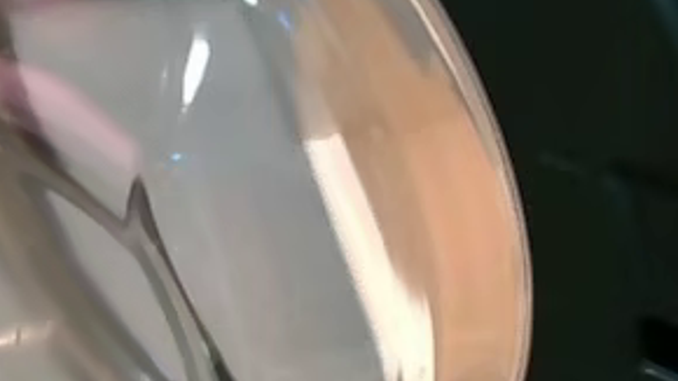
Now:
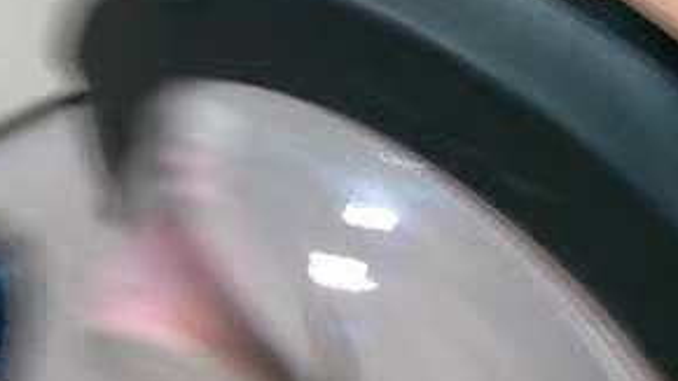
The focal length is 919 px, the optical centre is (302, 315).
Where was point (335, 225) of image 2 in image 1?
out of view
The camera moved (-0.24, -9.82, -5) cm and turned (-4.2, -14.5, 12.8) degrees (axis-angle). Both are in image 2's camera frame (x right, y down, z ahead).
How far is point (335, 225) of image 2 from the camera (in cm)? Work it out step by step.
In image 1: out of view, so can't triangulate
Depth by eye: about 30.5 cm
